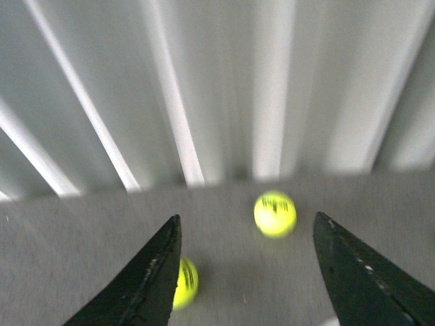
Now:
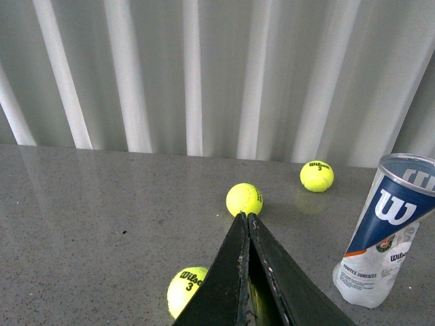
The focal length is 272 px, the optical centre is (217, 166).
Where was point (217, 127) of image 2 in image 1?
[148, 157]
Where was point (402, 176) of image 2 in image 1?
out of view
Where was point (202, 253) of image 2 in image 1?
out of view
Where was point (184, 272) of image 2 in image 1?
out of view
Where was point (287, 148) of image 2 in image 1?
[243, 166]
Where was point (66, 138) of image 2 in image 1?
out of view
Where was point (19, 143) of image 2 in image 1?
out of view
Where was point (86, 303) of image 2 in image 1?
out of view
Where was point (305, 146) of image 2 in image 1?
[264, 164]
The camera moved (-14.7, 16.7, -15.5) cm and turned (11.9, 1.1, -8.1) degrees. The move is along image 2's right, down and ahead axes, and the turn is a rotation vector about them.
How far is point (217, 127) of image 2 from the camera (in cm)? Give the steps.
Same point in image 1: (148, 157)
Lens distortion: small
With the camera's turn undone = (148, 157) rotated by (-11.9, -1.1, 8.1) degrees = (140, 204)
Shift in x = 140 - 217 = -77 px
Pixels from centre = 140 - 217 = -77 px
Depth = (focal length · move right - pixels from centre · move ahead) / shift = (272 · (-14.7) - (-77) · (-15.5)) / (-77) = (-3998.4 - 1193.5) / (-77) = -5191.9 / (-77) = 67.4 cm
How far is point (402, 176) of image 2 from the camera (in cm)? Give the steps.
Same point in image 1: out of view, so can't triangulate
Estimated depth ≈ 30.7 cm
